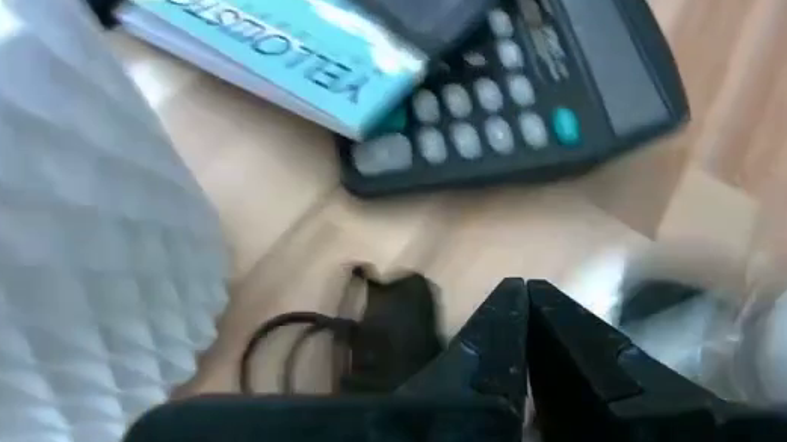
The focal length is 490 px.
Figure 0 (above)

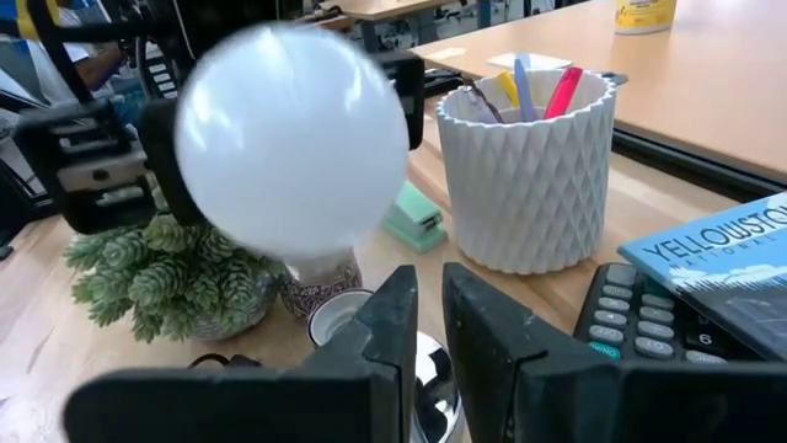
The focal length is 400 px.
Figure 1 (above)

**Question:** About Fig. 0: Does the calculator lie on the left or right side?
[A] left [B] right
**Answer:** [B]

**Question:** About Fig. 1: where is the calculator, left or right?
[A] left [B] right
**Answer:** [B]

